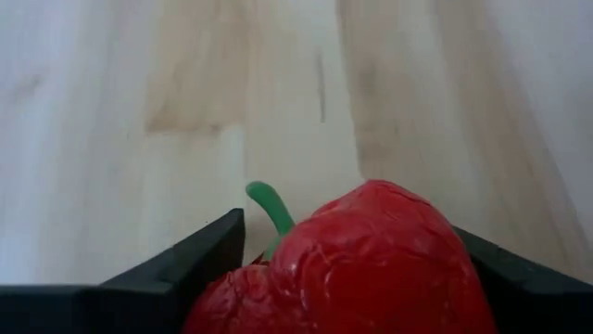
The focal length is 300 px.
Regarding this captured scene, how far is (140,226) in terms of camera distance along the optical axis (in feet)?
0.383

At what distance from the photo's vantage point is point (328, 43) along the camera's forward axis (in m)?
0.140

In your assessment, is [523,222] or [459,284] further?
[523,222]

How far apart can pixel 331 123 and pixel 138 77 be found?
0.302 feet

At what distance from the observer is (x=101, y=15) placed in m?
0.152

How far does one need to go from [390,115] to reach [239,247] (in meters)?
0.081

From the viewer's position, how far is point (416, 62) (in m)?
0.134

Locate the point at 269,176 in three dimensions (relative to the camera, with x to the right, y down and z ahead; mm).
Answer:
(-12, 3, 121)

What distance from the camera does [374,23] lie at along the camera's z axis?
5.59 inches

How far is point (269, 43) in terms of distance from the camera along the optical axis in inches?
5.56

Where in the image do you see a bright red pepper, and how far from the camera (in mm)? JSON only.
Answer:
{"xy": [356, 260], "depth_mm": 62}

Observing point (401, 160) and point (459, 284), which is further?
point (401, 160)

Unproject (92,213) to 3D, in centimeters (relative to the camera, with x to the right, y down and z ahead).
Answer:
(-8.3, 1.7, 11.9)

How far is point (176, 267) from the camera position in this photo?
0.212 ft

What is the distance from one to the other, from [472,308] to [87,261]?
0.419ft

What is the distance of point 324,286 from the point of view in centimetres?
6.0

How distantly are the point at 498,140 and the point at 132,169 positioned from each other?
5.95 inches
